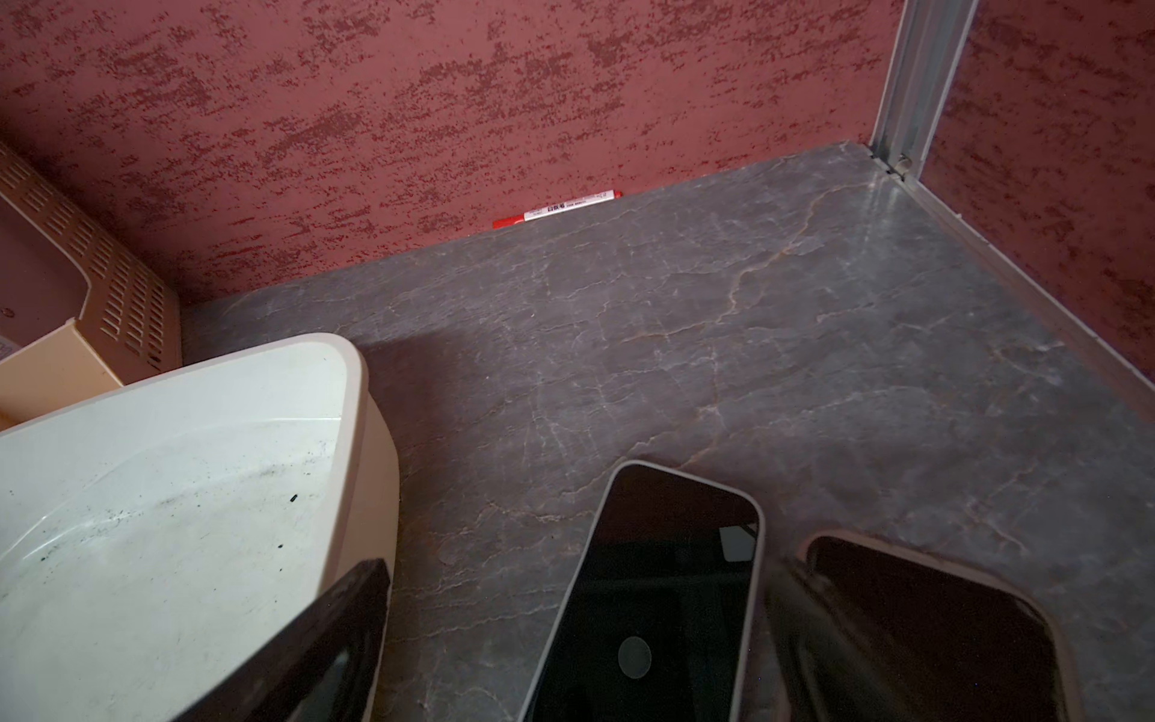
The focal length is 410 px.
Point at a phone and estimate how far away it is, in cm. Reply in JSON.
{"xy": [647, 645], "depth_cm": 16.8}
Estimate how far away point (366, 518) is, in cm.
18.5
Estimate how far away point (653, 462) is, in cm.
22.4
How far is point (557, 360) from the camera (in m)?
0.295
